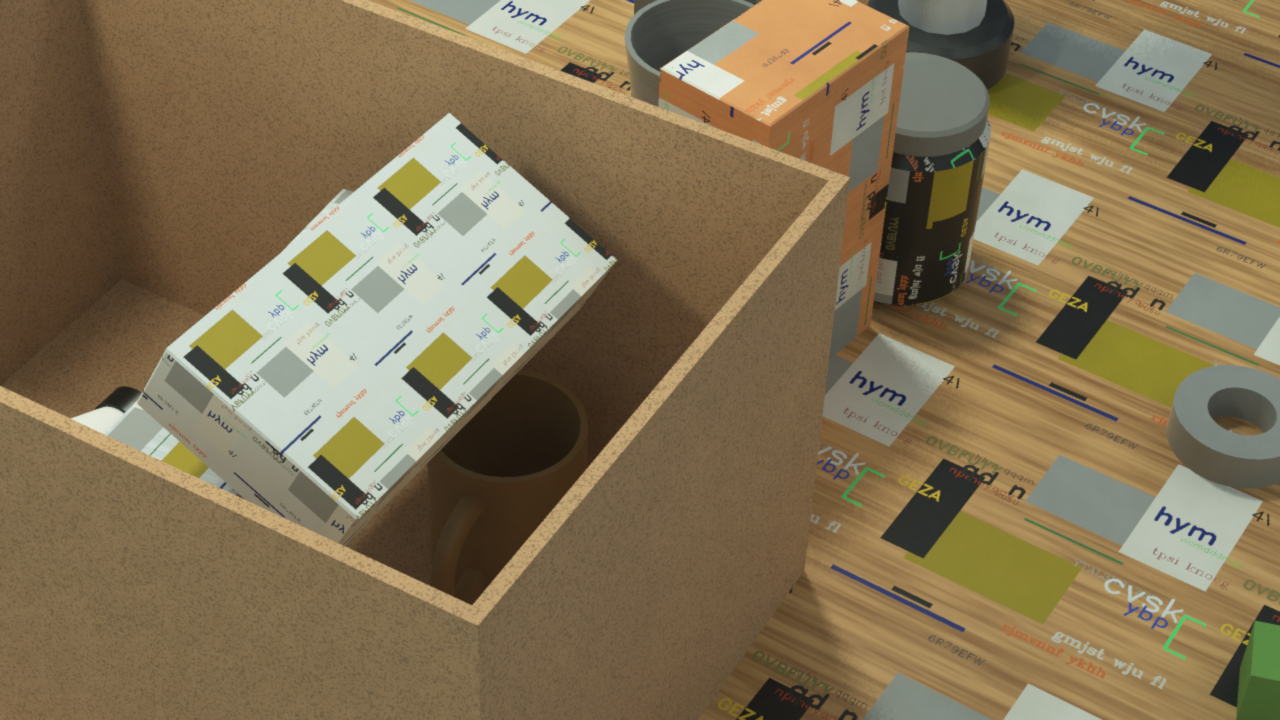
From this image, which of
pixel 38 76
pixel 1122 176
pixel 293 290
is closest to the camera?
pixel 293 290

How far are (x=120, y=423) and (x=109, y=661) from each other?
96mm

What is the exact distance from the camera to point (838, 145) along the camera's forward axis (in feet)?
3.424

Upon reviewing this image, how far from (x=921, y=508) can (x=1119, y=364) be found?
145mm

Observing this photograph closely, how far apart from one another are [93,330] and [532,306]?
0.324m

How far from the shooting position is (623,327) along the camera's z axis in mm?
1001

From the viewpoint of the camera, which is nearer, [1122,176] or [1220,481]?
[1220,481]

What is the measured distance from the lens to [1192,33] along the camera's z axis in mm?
1357

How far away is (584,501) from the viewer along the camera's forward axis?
76.9cm

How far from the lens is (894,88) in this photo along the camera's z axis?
106.0cm

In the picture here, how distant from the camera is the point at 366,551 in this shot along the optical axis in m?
1.040

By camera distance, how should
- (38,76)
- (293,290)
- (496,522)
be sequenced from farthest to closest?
(38,76)
(496,522)
(293,290)

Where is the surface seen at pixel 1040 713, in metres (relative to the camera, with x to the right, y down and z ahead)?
(0.167, 0.147, 0.989)

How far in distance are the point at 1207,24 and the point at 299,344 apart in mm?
713

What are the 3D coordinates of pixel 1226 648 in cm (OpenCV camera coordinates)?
(25.2, 12.4, 101.8)

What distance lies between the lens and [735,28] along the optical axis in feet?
3.400

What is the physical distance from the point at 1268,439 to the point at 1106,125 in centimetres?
26.4

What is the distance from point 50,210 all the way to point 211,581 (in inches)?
14.15

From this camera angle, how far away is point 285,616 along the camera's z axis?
2.559 feet

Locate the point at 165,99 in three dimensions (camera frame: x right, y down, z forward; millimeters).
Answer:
(-213, -117, 1066)

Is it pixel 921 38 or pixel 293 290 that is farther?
pixel 921 38

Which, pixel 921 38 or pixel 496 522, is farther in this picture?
pixel 921 38

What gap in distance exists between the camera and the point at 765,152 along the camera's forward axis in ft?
2.967
